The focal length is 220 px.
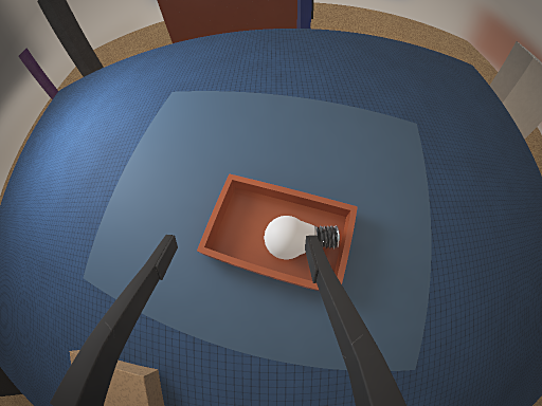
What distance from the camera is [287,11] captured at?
3.290 ft

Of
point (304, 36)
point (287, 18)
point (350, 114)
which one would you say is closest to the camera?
point (350, 114)

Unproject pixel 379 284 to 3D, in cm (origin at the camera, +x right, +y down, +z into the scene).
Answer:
(12.9, 9.8, 23.0)

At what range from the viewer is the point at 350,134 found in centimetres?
31.9

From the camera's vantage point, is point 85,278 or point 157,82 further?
point 157,82

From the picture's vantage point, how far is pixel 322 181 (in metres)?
0.289

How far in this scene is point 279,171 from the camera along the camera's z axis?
0.978ft

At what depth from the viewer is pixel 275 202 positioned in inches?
10.90

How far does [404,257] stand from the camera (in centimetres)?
24.0

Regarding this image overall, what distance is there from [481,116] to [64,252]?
37.34 inches

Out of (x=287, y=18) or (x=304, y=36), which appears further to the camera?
(x=287, y=18)

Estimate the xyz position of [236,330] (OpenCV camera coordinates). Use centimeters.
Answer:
(-3.9, 14.4, 22.0)

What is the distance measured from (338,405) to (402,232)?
234 millimetres

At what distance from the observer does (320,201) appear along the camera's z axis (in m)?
0.251

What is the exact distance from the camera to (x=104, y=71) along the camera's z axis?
518 mm

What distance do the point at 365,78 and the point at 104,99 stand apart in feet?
2.126

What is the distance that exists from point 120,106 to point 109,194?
25.0cm
